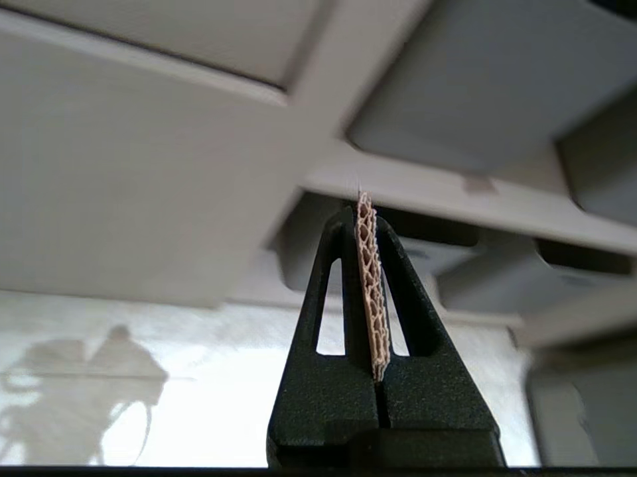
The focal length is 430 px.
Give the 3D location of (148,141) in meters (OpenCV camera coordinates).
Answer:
(-0.147, -0.084, 0.376)

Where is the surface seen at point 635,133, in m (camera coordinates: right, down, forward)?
(0.405, -0.135, 0.557)

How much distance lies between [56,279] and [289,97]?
1.631ft

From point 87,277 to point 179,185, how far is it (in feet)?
1.006

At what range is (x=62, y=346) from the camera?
2.383ft

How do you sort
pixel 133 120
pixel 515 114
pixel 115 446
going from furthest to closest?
pixel 115 446 > pixel 515 114 > pixel 133 120

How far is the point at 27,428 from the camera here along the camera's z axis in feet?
2.169

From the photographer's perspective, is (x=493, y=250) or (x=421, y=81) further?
(x=493, y=250)

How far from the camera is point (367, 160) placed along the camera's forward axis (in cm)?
54.0

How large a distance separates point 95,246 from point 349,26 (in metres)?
0.428

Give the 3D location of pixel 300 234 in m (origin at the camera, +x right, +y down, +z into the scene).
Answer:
(-0.033, -0.008, 0.738)

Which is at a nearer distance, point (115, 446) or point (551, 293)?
point (115, 446)

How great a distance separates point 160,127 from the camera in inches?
14.23

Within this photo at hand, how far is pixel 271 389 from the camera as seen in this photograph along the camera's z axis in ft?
2.689

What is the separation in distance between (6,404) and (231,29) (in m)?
0.693

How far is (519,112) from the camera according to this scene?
0.470 metres

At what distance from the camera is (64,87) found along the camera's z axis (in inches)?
12.42

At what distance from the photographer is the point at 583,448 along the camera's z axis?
876 mm

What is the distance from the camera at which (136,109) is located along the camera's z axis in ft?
1.117

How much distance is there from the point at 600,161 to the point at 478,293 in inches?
14.91

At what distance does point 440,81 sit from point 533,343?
0.837m

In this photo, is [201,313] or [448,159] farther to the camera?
[201,313]

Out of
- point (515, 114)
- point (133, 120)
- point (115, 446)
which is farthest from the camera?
point (115, 446)
